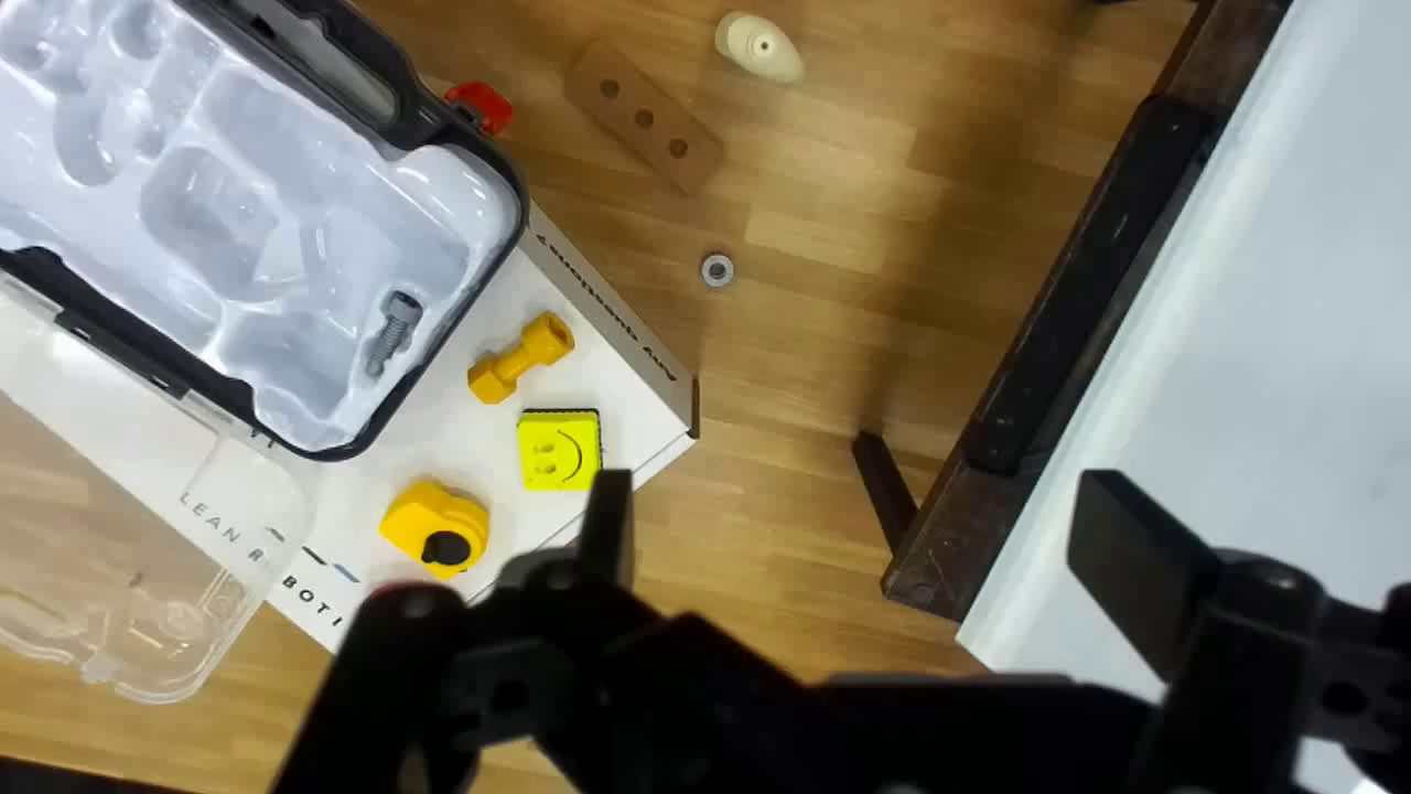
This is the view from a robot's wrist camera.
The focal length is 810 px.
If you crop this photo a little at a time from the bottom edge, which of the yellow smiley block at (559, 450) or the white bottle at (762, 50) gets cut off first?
The yellow smiley block

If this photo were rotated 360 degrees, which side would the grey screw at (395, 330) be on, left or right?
Left

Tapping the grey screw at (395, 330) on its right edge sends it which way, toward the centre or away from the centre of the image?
Away from the centre

